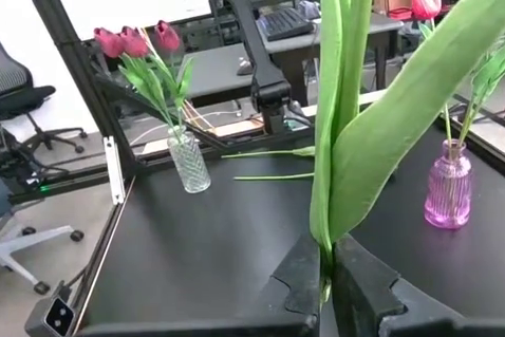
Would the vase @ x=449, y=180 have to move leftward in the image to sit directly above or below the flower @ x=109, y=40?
Yes.
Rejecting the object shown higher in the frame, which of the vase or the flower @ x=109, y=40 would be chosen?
The vase.
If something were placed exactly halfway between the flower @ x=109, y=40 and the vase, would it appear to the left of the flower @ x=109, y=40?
No.
